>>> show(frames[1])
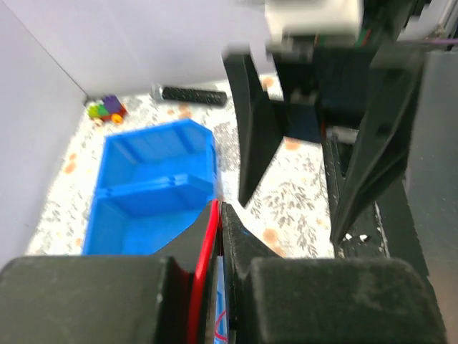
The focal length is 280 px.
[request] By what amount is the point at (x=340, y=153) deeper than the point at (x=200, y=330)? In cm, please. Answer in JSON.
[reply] {"result_cm": 53.9}
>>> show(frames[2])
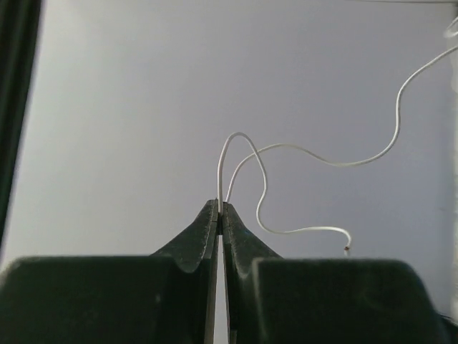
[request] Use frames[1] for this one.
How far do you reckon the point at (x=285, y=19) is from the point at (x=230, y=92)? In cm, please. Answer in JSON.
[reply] {"result_cm": 61.2}
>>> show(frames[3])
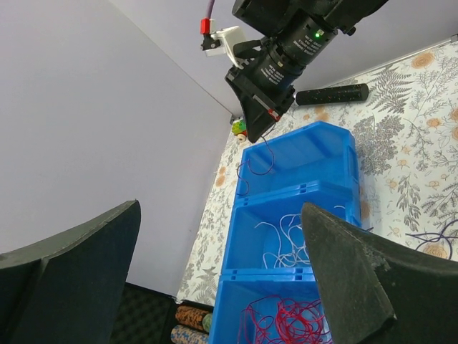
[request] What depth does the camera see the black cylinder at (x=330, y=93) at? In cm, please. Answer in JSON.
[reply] {"result_cm": 70.0}
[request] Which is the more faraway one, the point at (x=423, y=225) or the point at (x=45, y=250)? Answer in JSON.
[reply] {"result": "point at (x=423, y=225)"}
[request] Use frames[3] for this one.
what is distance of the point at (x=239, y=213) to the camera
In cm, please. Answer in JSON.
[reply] {"result_cm": 60.6}
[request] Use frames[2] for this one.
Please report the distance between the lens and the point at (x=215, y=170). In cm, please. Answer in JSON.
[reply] {"result_cm": 63.1}
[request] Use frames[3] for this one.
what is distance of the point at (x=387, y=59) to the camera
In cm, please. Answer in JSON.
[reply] {"result_cm": 70.1}
